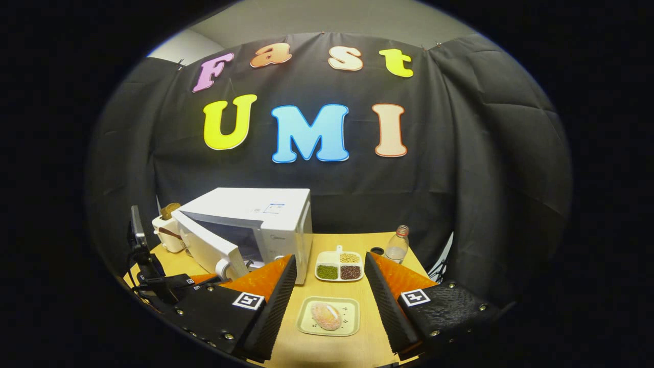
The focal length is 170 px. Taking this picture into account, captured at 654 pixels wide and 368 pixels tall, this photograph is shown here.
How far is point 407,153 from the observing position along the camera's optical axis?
0.696m

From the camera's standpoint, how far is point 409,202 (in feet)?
2.427

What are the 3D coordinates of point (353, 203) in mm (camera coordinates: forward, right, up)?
(735, 118, -83)

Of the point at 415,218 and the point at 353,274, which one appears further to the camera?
the point at 415,218

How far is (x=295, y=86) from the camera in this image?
609mm

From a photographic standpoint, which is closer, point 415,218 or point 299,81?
point 299,81

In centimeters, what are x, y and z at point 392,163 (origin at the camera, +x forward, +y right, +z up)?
(70.7, 30.2, 12.5)

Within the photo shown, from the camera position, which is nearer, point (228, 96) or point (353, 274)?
point (353, 274)

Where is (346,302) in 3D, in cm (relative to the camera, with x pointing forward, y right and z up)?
(33.5, 5.0, -35.1)

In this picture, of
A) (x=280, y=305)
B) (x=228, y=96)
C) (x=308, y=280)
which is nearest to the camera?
(x=280, y=305)

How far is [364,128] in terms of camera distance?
672 mm

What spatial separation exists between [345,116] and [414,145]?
0.364 meters

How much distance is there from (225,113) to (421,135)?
0.980 metres

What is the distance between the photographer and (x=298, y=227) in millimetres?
363

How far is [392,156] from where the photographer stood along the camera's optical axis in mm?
701

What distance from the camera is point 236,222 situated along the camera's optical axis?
34.7 cm

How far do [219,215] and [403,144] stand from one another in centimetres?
79.0

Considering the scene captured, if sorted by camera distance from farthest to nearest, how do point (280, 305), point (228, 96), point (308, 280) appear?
point (228, 96)
point (308, 280)
point (280, 305)

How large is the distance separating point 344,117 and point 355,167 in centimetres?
26.0

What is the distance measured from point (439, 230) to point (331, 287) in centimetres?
63.9

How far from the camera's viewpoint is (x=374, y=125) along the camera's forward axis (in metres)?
0.669

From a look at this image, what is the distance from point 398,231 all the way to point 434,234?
532mm

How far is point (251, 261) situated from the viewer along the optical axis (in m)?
0.424
